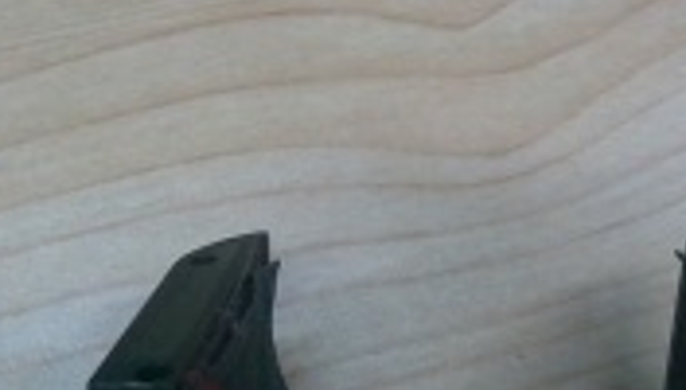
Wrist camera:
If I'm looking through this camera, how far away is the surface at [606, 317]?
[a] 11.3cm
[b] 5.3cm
a

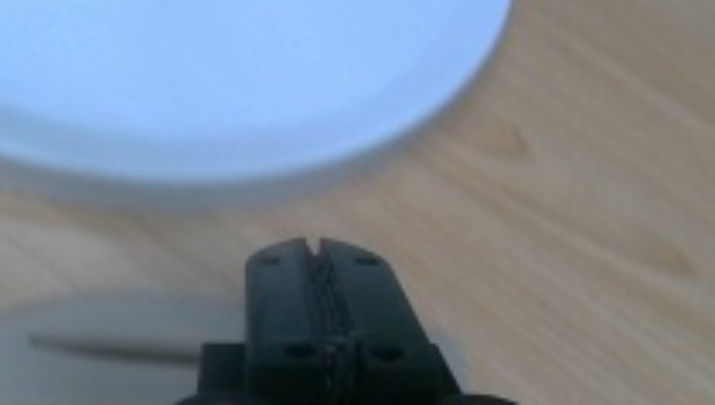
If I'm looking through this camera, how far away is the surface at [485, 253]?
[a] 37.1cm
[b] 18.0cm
b

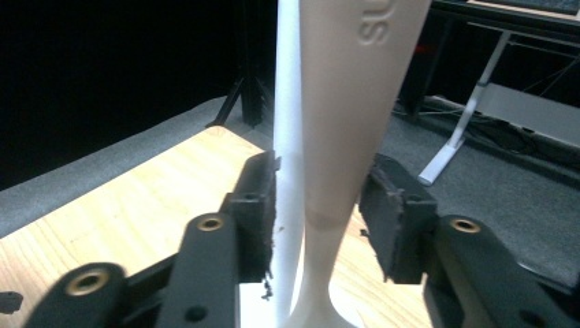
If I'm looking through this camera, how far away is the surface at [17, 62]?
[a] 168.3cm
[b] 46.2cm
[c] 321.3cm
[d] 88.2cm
d

